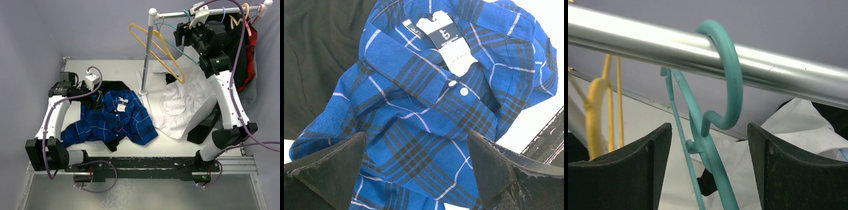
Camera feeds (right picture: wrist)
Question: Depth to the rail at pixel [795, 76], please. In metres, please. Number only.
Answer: 0.081

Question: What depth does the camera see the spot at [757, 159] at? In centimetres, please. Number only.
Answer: 11.9

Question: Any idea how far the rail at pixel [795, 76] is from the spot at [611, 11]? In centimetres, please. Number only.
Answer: 57.6

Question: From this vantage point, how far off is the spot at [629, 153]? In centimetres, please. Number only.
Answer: 8.1

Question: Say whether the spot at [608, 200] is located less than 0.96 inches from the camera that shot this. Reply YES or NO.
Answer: NO

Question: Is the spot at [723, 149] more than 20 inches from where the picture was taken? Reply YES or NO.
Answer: YES

